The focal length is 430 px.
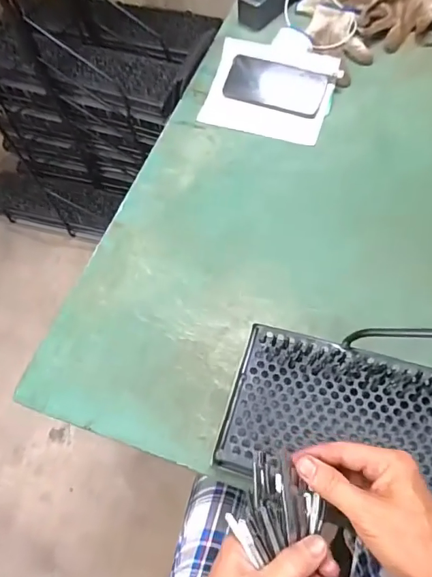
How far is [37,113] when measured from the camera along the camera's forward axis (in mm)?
1253

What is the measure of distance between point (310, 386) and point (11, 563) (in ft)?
3.022

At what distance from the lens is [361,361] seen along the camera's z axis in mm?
435

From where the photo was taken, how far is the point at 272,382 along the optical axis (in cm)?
42.8

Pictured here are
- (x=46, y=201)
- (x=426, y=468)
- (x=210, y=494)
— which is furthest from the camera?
(x=46, y=201)

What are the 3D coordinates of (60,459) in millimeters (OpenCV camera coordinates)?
(-378, 417, 1049)

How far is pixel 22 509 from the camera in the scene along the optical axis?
39.90 inches

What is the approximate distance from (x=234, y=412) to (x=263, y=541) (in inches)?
4.69

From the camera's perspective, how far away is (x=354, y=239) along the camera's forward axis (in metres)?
0.590

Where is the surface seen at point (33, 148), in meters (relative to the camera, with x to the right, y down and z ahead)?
(-0.567, -0.434, 1.332)

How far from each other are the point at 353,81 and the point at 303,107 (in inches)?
4.28

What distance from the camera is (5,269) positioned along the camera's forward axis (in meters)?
1.230

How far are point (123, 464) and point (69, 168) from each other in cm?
89.3

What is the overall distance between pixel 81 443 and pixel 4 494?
209mm

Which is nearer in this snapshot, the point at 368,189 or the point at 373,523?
the point at 373,523

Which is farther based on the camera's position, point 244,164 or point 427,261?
point 244,164

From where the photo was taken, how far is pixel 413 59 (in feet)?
2.479

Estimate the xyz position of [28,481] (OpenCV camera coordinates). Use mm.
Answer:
(-452, 465, 1035)

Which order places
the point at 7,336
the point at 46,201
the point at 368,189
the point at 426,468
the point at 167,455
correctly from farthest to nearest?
the point at 46,201
the point at 7,336
the point at 368,189
the point at 167,455
the point at 426,468

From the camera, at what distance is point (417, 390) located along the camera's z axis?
0.413 metres

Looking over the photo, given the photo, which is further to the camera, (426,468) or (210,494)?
(210,494)

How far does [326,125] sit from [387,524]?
59.2 centimetres

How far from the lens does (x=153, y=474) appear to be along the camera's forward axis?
1042 millimetres
